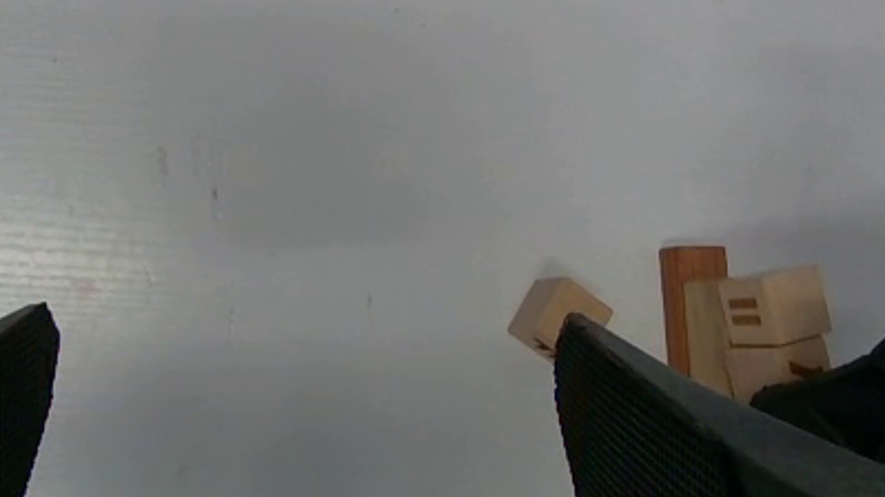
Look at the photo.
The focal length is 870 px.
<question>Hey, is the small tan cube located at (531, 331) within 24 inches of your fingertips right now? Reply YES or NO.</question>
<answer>YES</answer>
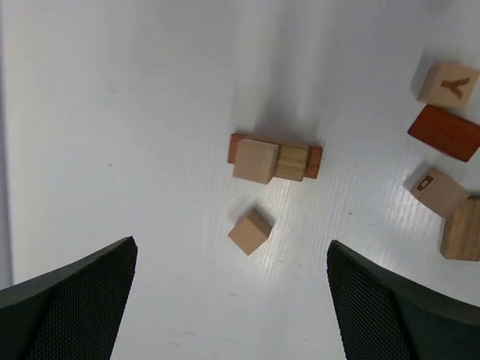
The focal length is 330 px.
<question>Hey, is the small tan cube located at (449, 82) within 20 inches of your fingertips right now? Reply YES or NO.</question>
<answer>YES</answer>
